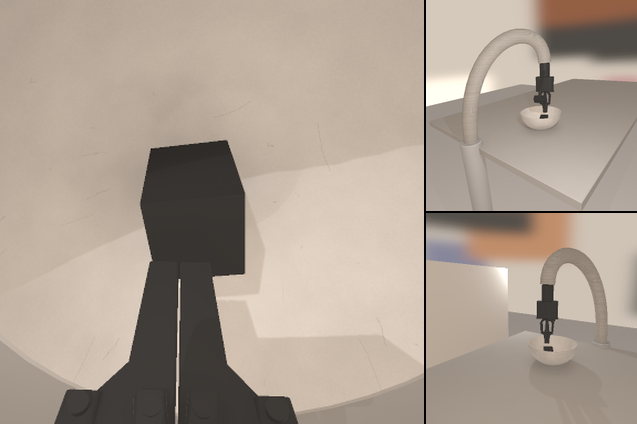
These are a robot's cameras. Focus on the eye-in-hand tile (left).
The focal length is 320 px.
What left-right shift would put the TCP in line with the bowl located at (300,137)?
5.7 cm to the right
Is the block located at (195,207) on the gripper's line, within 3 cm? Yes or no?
Yes
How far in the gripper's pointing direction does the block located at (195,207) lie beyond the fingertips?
About 2.1 cm
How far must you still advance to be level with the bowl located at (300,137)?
About 7.4 cm
